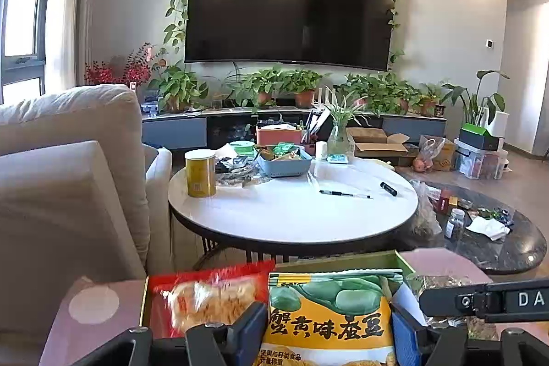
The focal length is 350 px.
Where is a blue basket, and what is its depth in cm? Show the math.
Location: (294, 167)
Edges: (262, 170), (311, 158)
Apparent size = √((311 − 262)² + (170 − 158)²) = 50 px
Actual size ≈ 16.0 cm
Depth = focal length × actual size / apparent size = 350 × 16.0 / 50 = 112.0 cm
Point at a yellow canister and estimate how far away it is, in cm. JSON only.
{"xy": [200, 161], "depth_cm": 86.4}
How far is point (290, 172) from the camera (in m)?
1.07
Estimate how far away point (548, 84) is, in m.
3.44
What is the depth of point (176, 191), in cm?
92.6
